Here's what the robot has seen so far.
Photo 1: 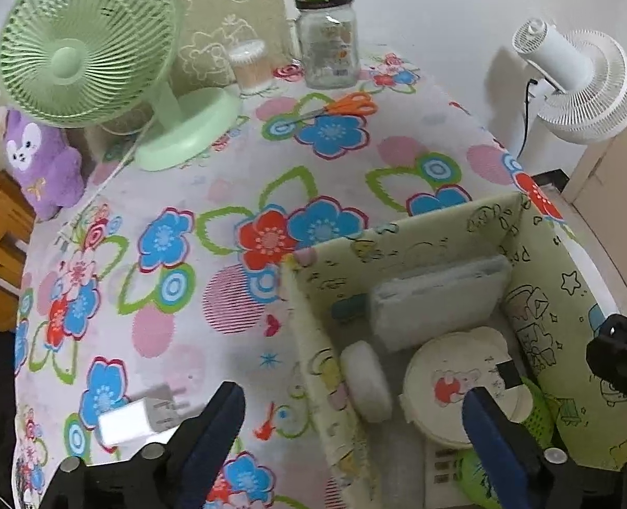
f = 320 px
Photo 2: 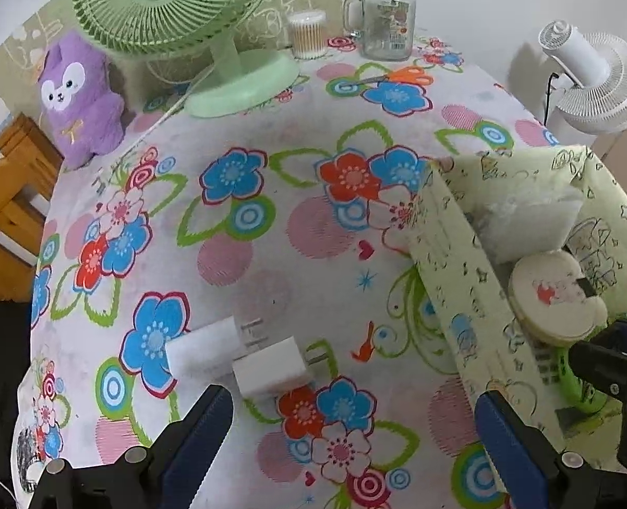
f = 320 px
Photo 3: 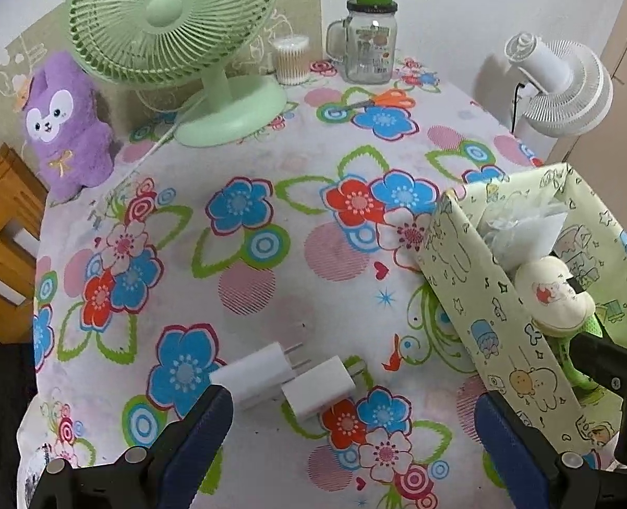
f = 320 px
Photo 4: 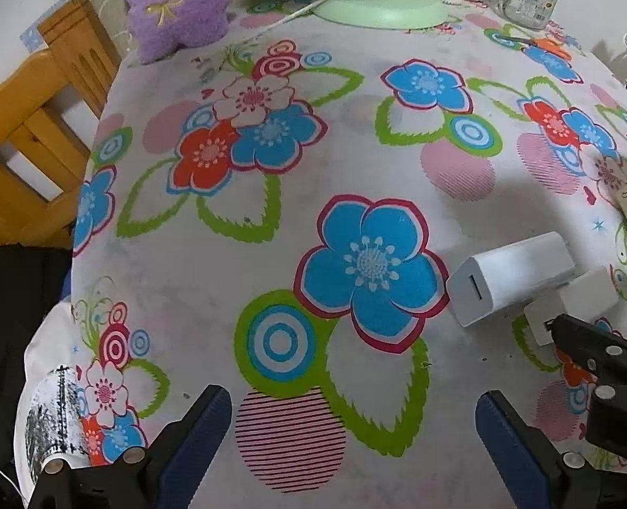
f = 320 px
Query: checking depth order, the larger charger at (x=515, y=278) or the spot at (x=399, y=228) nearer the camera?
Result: The larger charger at (x=515, y=278).
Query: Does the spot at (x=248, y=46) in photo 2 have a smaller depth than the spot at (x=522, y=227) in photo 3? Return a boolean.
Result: False
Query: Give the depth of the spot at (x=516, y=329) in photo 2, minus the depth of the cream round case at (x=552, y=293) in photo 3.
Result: -0.087 m.
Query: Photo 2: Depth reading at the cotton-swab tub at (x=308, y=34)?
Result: 0.408 m.
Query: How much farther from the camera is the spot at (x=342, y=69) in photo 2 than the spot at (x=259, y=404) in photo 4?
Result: 0.260 m.
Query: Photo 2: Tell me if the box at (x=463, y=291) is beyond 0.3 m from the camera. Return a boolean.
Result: False
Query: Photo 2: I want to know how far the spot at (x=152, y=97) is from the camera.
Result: 0.472 m.
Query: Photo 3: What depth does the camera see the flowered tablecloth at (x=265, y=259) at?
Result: 0.301 m.
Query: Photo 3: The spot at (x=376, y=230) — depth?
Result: 0.307 m.
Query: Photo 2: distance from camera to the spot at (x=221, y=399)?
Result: 0.106 m.
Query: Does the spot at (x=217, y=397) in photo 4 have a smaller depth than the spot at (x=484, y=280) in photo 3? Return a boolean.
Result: True
